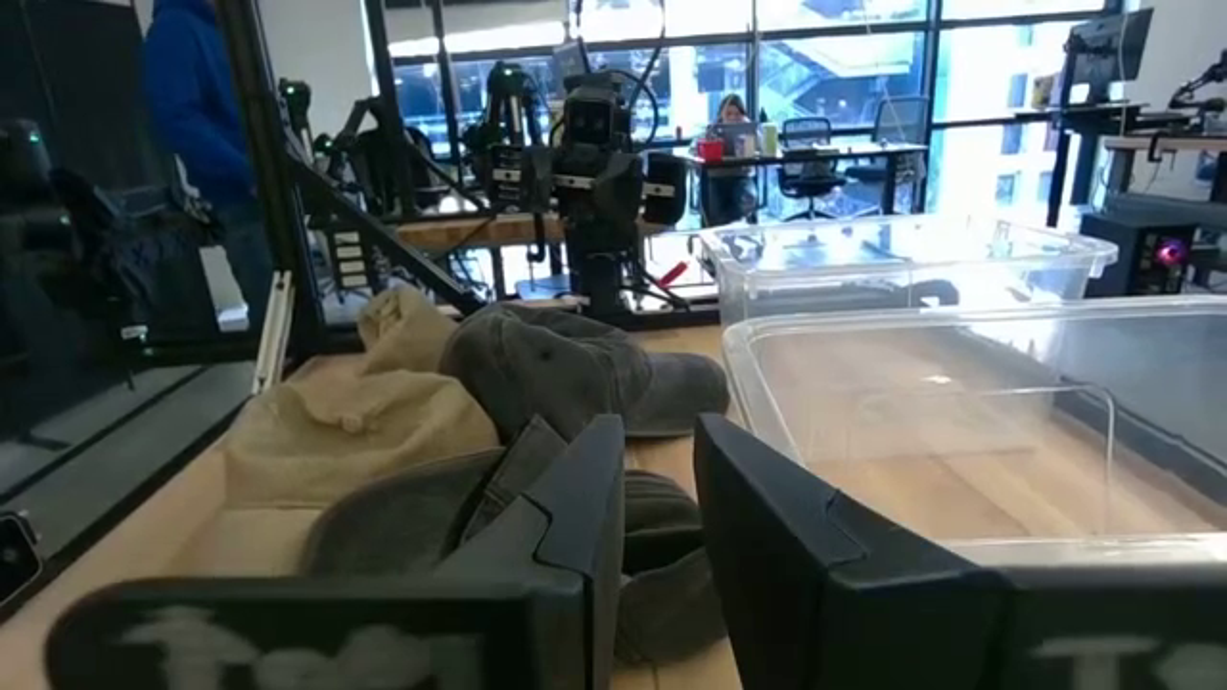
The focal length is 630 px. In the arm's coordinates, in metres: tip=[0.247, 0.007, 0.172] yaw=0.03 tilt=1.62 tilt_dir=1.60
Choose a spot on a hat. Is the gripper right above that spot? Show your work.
Hat: at (543, 363)
Spot straight below the gripper: below the picture
Offset right in the picture: about -0.071 m
Offset up in the picture: about 0.333 m
Picture right, in the arm's axes = (cos(yaw), sin(yaw)) = (cos(0.03), sin(0.03)) = (1.000, 0.030)
Picture up, in the arm's axes = (-sin(yaw), cos(yaw)) = (-0.030, 1.000)
Move = offset right * picture right + offset up * picture up = -0.071 * (1.000, 0.030) + 0.333 * (-0.030, 1.000) = (-0.081, 0.331) m
Target = tip + move = (0.247, 0.007) + (-0.081, 0.331) = (0.166, 0.338) m
Length of the move = sqrt((-0.081)^2 + 0.331^2) = 0.341 m
Lined up (within 0.02 m)? 0.341 >= 0.02, so no
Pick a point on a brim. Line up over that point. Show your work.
Brim: at (687, 390)
Spot straight below the gripper: below the picture
Offset right in the picture: about 0.036 m
Offset up in the picture: about 0.378 m
Picture right, in the arm's axes = (cos(yaw), sin(yaw)) = (cos(0.03), sin(0.03)) = (1.000, 0.030)
Picture up, in the arm's axes = (-sin(yaw), cos(yaw)) = (-0.030, 1.000)
Move = offset right * picture right + offset up * picture up = 0.036 * (1.000, 0.030) + 0.378 * (-0.030, 1.000) = (0.025, 0.379) m
Target = tip + move = (0.247, 0.007) + (0.025, 0.379) = (0.272, 0.386) m
Length of the move = sqrt(0.025^2 + 0.379^2) = 0.380 m
Lined up before moving (within 0.02 m)? 0.380 >= 0.02, so no
